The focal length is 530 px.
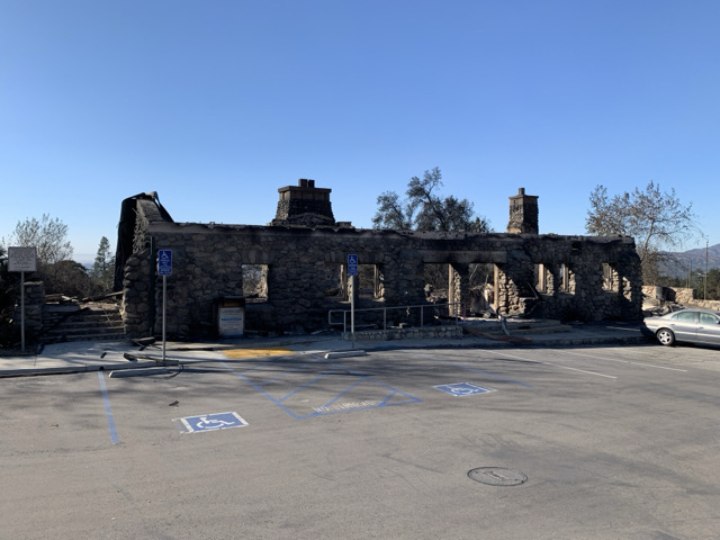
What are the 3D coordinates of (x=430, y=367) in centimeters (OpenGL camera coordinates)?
(168, -233, -1266)

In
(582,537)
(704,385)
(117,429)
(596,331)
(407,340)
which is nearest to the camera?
(582,537)

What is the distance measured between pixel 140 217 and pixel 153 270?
2835 mm

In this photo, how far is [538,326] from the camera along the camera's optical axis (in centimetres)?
1977

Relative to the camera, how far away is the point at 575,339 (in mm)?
18172

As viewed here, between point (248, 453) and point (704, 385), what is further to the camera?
point (704, 385)

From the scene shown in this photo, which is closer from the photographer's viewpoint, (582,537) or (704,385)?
(582,537)

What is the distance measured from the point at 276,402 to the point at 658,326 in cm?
1452

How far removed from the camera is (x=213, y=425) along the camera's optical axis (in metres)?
7.79

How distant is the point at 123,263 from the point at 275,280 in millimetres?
6494

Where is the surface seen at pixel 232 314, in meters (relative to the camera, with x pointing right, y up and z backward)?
(-3.93, -1.37, -16.28)

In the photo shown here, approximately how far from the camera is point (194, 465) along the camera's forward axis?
6172 millimetres

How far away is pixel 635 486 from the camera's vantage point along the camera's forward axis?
5.68 metres

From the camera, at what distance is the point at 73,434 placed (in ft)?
23.9

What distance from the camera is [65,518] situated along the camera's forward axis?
4746mm

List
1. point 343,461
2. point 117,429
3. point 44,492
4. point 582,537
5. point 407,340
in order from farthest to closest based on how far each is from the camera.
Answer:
1. point 407,340
2. point 117,429
3. point 343,461
4. point 44,492
5. point 582,537

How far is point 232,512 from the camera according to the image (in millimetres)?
4898

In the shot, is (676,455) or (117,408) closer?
(676,455)

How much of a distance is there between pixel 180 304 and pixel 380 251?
23.1 ft

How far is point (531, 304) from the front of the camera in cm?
2133

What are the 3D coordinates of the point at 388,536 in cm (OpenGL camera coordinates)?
(24, -225, -447)

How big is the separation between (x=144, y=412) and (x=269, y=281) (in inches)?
373

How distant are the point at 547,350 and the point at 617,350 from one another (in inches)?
93.0
